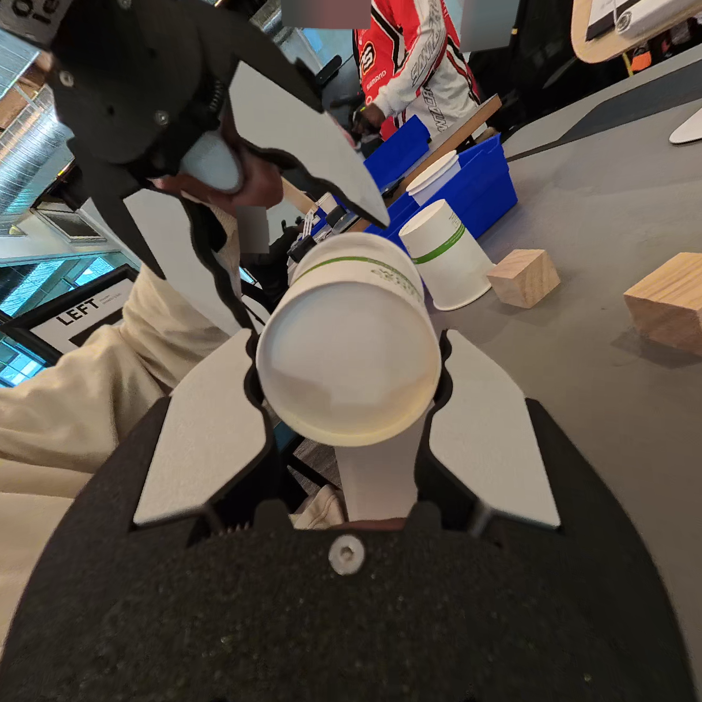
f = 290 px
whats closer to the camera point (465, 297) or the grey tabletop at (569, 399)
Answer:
The grey tabletop at (569, 399).
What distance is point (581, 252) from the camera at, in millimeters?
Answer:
Point (581, 252) sits about 291 millimeters away.
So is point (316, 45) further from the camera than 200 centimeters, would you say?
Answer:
Yes
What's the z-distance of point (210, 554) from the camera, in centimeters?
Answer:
About 4.9 centimeters.
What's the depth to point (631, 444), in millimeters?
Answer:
Approximately 159 millimeters.
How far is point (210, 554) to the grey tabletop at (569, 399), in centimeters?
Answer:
I'd say 22.6 centimeters.
